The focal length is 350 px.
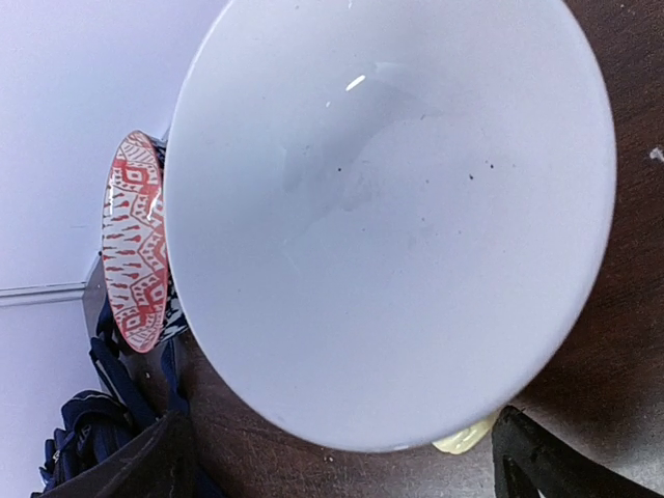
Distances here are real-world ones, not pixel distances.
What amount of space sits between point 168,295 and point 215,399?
0.423 feet

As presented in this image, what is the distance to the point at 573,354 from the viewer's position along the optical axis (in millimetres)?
87

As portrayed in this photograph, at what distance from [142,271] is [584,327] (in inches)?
9.12

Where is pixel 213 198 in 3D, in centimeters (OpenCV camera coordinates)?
(-3.9, -1.5, 10.6)

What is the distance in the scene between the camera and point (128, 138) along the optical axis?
0.160m

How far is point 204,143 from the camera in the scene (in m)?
0.104

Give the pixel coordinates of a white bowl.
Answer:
(394,208)

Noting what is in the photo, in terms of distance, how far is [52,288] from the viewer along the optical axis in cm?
55.2

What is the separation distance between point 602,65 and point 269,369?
0.130 metres

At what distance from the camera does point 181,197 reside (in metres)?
0.105

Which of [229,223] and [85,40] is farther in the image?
[85,40]

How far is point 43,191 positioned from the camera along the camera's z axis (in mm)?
290

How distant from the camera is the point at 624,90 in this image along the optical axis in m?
0.072

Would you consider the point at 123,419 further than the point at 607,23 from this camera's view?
Yes

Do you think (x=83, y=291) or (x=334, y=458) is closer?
(x=334, y=458)

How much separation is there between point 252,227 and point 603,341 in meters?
0.115

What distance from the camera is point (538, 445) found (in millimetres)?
66

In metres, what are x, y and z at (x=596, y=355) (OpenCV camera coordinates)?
(0.077, 0.032, 0.082)
